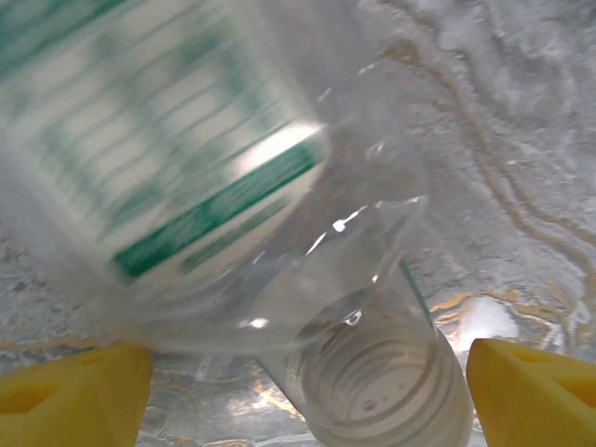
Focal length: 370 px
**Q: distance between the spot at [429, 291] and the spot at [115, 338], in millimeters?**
96 mm.

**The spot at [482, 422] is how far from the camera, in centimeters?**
8.6 cm.

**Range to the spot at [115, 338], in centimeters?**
10.4 cm.

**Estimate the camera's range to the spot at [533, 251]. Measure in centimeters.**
12.1 cm.

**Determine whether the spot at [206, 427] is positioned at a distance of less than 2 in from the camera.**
No.

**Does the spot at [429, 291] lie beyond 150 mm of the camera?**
No.

